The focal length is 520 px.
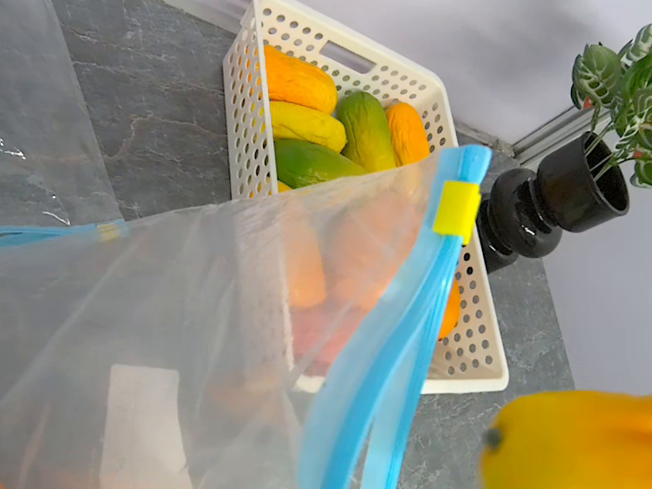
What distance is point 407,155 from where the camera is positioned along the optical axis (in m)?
0.574

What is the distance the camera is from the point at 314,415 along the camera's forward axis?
0.263 feet

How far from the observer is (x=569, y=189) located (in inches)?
21.72

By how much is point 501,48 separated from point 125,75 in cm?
47.8

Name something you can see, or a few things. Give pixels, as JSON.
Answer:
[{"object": "yellow slider", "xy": [456, 206]}]

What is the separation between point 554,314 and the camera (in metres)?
0.763

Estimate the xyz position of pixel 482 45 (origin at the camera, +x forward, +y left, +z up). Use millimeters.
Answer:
(692, -198, 234)

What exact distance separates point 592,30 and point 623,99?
245 mm

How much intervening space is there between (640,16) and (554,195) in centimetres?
29.7

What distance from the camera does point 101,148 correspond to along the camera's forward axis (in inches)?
16.39

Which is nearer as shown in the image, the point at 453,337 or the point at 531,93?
the point at 453,337

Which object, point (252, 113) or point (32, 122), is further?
point (252, 113)

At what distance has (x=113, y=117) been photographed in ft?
1.423

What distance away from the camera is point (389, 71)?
1.875 feet

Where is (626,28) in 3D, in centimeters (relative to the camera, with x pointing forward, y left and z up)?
(70.8, -38.5, 25.6)

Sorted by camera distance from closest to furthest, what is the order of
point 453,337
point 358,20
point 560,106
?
point 453,337 → point 358,20 → point 560,106

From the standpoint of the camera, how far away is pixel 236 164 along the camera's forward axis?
1.554 feet

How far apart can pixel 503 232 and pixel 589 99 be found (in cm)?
15.2
